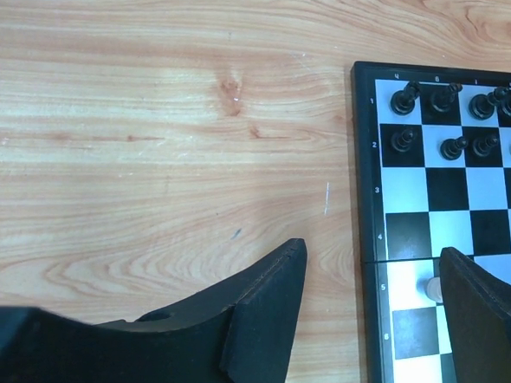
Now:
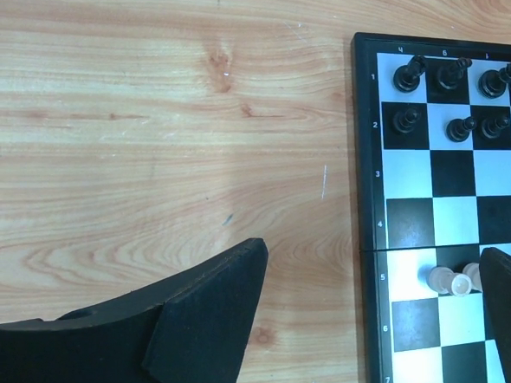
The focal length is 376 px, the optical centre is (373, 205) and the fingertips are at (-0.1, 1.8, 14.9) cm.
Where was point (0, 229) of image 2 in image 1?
[22, 243]
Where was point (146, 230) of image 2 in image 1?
[159, 244]
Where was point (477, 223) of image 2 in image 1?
[471, 235]
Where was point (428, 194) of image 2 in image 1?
[424, 208]
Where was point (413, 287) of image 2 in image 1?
[412, 297]
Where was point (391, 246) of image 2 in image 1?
[390, 258]
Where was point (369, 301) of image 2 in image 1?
[370, 310]
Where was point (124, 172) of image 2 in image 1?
[140, 190]
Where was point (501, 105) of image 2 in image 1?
[490, 126]
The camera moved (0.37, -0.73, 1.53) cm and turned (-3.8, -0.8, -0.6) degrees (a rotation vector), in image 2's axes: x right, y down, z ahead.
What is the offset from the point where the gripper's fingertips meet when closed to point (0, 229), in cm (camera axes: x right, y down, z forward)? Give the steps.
Same point in image 1: (22, 243)
Lens distortion: small
Corrected for the turn = (22, 243) rotated by (3.8, 0.8, 0.6) degrees = (33, 214)
Shift in x = 33 − 0 = 33 px
Pixels from centre = 33 − 373 = -340 px
Depth = (focal length × move right − pixels from centre × move ahead) / shift = (376 × 0.37 − (-340) × 1.53) / 33 = (139.12 − (-520.2)) / 33 = 659.32 / 33 = 20.0 cm
Right of the camera ≈ -20.1 cm
Down from the camera ≈ 1.3 cm
From the fingertips = (right, down, depth) − fingertips = (-20.1, 1.3, 20.0) − (-0.1, 1.8, 14.9) = (-20.0, -0.5, 5.1) cm
Would the fingertips close on that exact spot? no
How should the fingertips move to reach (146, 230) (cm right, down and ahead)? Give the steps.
Same point in image 1: (159, 244)
Lens distortion: small
Corrected for the turn = (159, 244) rotated by (3.8, 0.8, 0.6) degrees = (167, 217)
Shift in x = 167 − 146 = 21 px
Pixels from centre = 167 − 373 = -206 px
Depth = (focal length × move right − pixels from centre × move ahead) / shift = (376 × 0.37 − (-206) × 1.53) / 21 = (139.12 − (-315.18)) / 21 = 454.3 / 21 = 21.6 cm
Right of the camera ≈ -13.2 cm
Down from the camera ≈ 1.5 cm
From the fingertips = (right, down, depth) − fingertips = (-13.2, 1.5, 21.6) − (-0.1, 1.8, 14.9) = (-13.1, -0.3, 6.7) cm
Would the fingertips close on that exact spot? no
